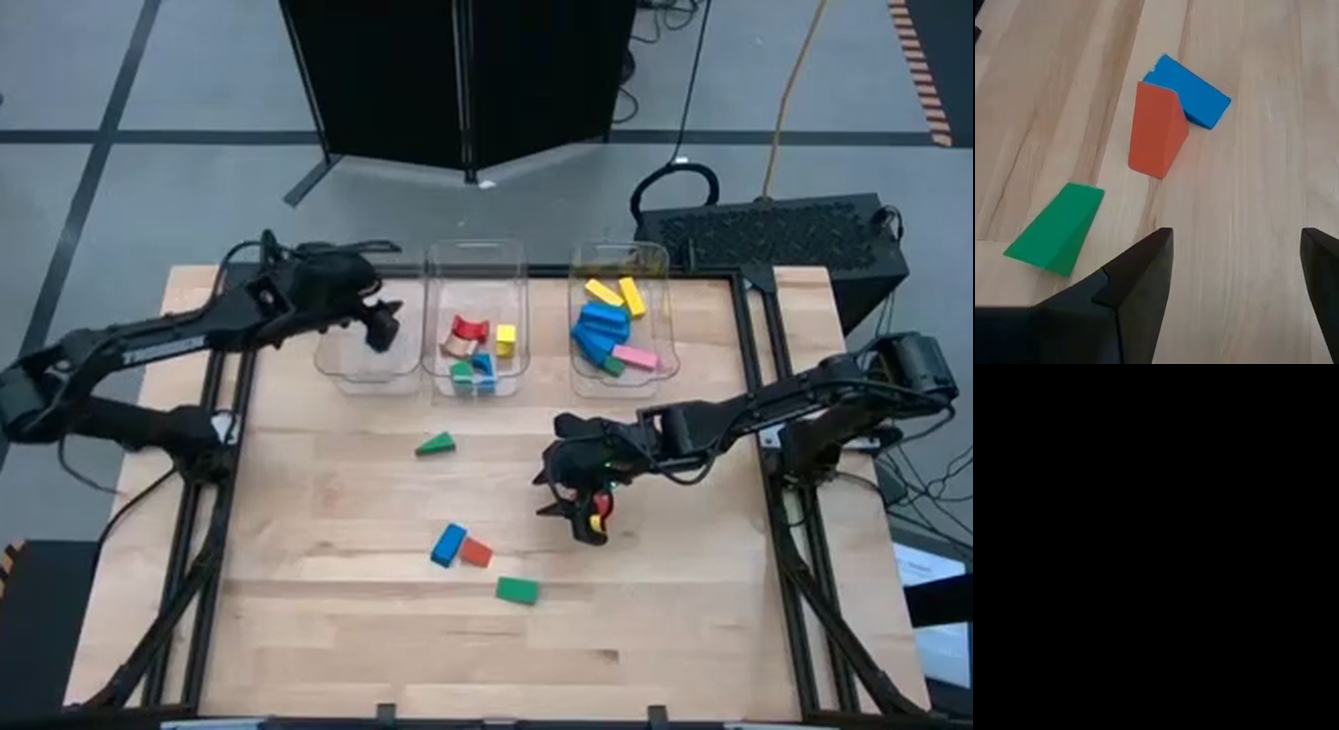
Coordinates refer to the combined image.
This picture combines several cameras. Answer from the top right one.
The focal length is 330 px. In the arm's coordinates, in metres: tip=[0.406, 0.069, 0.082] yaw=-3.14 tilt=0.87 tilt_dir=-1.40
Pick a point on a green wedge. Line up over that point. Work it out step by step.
Green wedge: pixel (1056, 228)
Spot straight below the gripper: (1255, 286)
Gap right in the image: about -0.118 m
Gap up in the image: about 0.034 m
Image right, in the arm's axes = (cos(yaw), sin(yaw)) = (cos(-3.14), sin(-3.14)) = (-1.000, -0.002)
Image up, in the arm's axes = (-sin(yaw), cos(yaw)) = (0.002, -1.000)
Move = gap right * image right + gap up * image up = -0.118 * (-1.000, -0.002) + 0.034 * (0.002, -1.000) = (0.118, -0.034) m
New position = tip + move = (0.406, 0.069) + (0.118, -0.034) = (0.524, 0.035) m
Length of the move = sqrt(0.118^2 + (-0.034)^2) = 0.123 m
Lined up to begin with (within 0.02 m)? 0.123 >= 0.02, so no
